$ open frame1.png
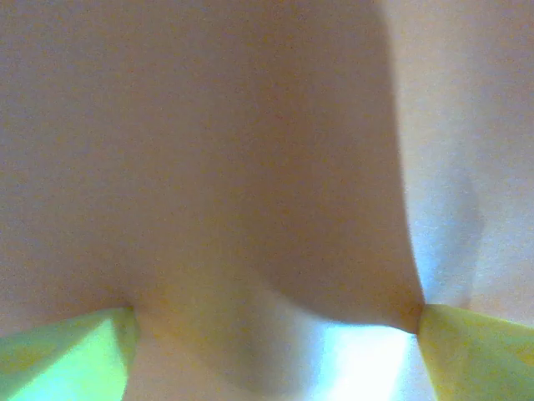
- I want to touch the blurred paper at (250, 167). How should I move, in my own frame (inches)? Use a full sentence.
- From the current fingertip position, the blurred paper at (250, 167) is reached by moving 0.2 inches to the left, 1.8 inches up and 0.1 inches forward.
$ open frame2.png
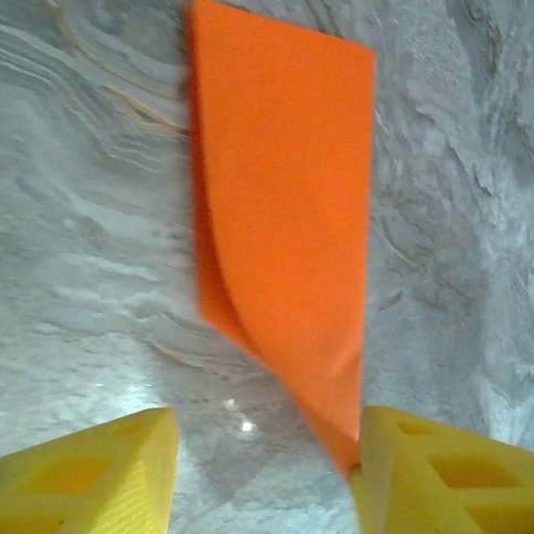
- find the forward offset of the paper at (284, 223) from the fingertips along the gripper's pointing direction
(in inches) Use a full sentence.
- Ignoring sideways offset, the paper at (284, 223) is ahead of the fingertips along the approach axis by 3.8 inches.
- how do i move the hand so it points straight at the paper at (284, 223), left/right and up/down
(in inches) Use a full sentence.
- The end effector points straight at the paper at (284, 223) after shifting 0.3 inches to the right and 0.5 inches up.
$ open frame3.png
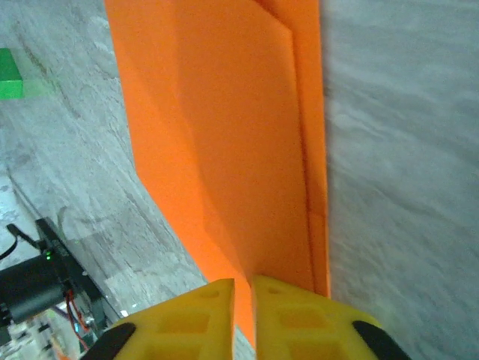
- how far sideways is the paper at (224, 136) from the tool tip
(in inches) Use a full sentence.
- Compared with the fingertips, the paper at (224, 136) sits off to the side by 0.2 inches to the left.
